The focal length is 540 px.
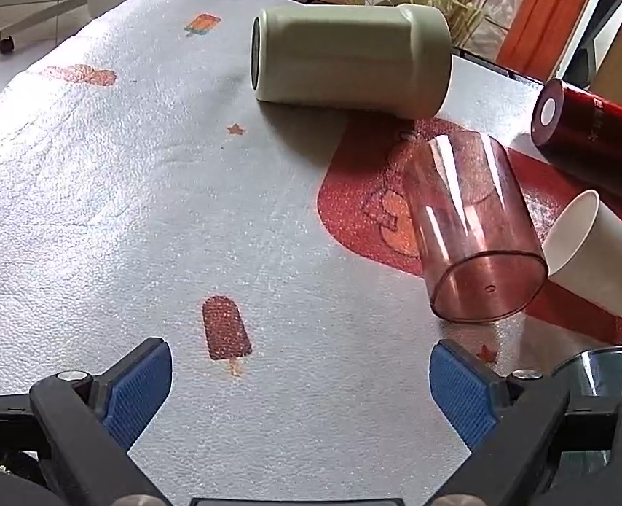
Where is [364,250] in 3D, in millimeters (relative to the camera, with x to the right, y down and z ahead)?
(31, -1, 317)

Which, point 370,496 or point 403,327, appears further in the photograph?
point 403,327

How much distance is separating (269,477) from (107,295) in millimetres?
118

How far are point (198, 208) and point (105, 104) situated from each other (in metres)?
0.12

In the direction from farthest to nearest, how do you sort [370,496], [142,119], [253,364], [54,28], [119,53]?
[54,28], [119,53], [142,119], [253,364], [370,496]

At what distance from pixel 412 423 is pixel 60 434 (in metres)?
0.20

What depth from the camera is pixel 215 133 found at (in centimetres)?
35.9

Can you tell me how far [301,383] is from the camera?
0.826 feet

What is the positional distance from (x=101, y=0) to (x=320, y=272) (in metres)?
1.32

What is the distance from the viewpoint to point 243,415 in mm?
234

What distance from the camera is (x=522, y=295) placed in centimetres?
27.9

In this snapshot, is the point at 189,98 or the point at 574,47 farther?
the point at 574,47

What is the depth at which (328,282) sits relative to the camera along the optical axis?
11.64 inches

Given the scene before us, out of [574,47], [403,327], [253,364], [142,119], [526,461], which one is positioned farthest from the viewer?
[574,47]

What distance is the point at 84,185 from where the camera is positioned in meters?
0.30

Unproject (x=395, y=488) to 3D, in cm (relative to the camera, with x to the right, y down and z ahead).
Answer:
(3.8, 10.5, 22.6)

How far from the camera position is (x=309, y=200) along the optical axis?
33.6 cm

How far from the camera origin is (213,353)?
0.25m

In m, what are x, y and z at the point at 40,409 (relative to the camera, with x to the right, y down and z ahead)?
(-0.047, 0.028, 0.085)

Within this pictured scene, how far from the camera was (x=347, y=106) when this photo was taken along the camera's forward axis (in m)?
0.39

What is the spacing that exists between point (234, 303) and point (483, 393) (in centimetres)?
17.8

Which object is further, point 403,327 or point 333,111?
point 333,111

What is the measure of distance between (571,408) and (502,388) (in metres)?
0.02
